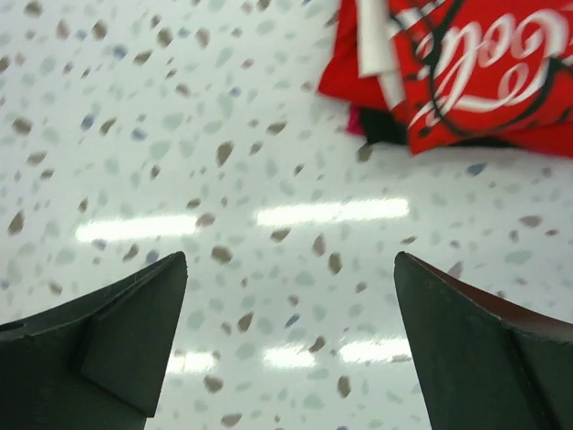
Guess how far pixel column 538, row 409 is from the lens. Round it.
6 centimeters

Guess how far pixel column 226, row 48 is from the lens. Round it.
37 centimeters

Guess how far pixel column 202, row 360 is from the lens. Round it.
35 centimeters

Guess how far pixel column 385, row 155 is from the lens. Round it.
35 centimeters

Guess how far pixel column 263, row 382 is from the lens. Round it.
35 centimeters

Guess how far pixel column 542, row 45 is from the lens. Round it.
25 centimeters

